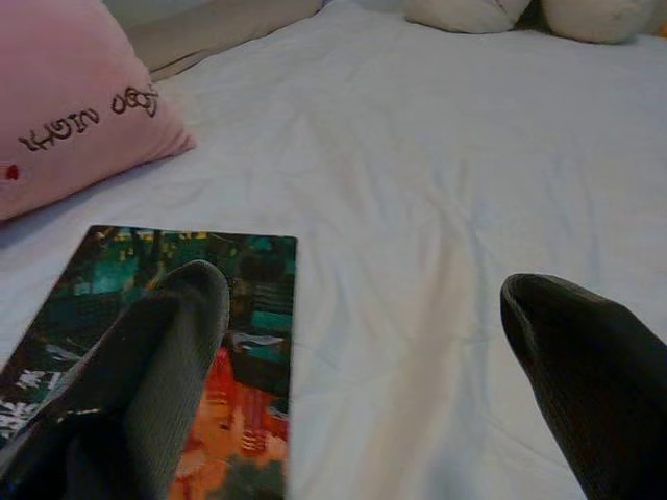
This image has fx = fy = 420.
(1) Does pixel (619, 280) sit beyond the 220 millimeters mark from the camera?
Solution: yes
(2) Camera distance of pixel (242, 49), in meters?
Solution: 0.740 meters
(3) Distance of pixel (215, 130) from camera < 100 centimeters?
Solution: yes
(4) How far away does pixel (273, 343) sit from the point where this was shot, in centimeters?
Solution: 23.8 centimeters
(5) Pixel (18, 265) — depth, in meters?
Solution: 0.286 meters
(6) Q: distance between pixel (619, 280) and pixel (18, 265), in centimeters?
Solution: 41.9 centimeters
